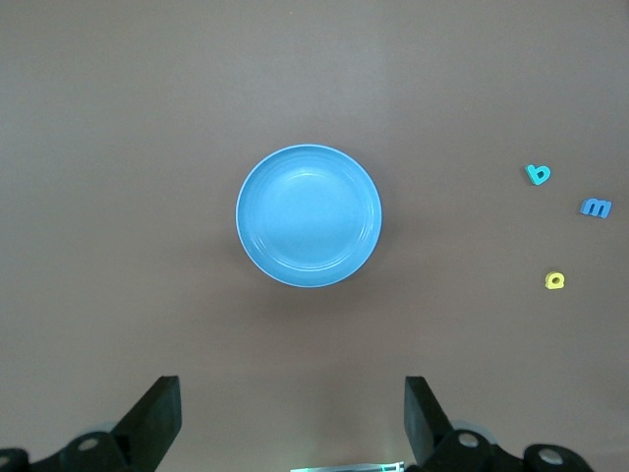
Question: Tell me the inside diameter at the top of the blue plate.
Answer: 0.19 metres

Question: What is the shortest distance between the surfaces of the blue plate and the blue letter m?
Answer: 0.29 metres

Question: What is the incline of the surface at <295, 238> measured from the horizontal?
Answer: 2 deg

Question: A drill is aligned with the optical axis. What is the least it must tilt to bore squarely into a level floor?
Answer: 13 deg

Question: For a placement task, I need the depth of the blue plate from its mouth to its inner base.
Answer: 0.02 metres

